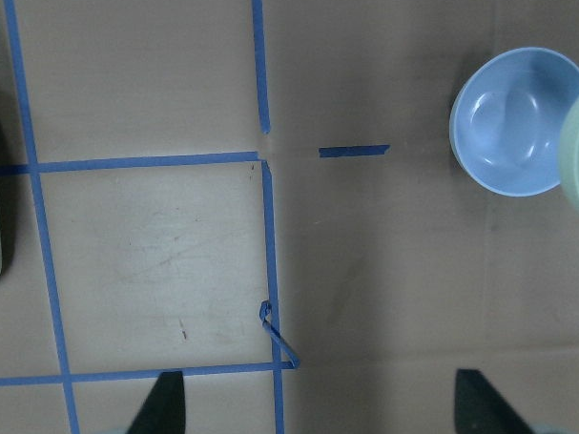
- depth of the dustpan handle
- dustpan handle not visible
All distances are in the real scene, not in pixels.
- Between the spot at (x=265, y=47) and the spot at (x=192, y=357), what's the distance?
- 34.6 centimeters
- Estimate the camera's range to the spot at (x=120, y=73).
- 44.0 centimeters
- Tell me how far into the scene the blue bowl sits, measured from the camera.
- 45.3 centimeters
